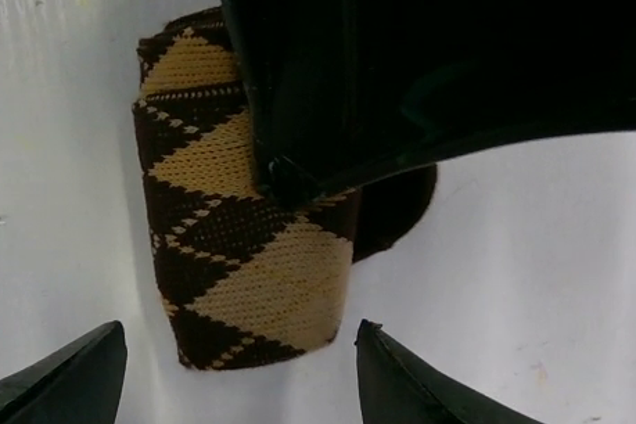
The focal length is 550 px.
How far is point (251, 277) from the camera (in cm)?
13.5
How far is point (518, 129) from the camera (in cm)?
7.9
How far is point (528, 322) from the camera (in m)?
0.23
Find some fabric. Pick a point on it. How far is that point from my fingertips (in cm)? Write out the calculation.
Where the fingertips would meet: at (238, 336), depth ≈ 14.9 cm
Fabric: at (251, 272), depth ≈ 13.5 cm
Ahead = object depth − fingertip depth = 13.5 − 14.9 = -1.4 cm
Right of the fingertips ≈ 0.4 cm
Down from the fingertips ≈ -1.8 cm
Distance = √(ahead² + right² + down²) = √((-1.4)² + 0.4² + (-1.8)²) = 2.3 cm
